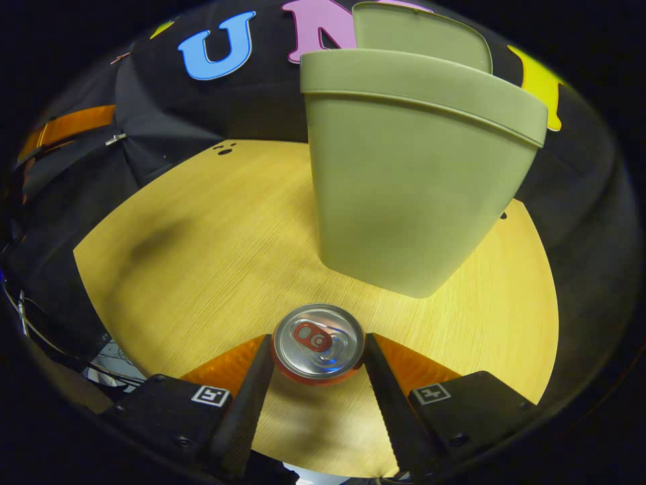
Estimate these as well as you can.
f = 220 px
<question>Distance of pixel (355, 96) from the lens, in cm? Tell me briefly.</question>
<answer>About 11.2 centimetres from the camera.</answer>
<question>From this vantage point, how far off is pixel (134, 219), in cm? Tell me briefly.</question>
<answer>37.9 centimetres, roughly.</answer>
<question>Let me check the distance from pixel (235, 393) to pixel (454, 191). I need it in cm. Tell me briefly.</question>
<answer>18.7 centimetres or so.</answer>
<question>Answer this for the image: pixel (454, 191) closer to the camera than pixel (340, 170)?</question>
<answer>Yes.</answer>
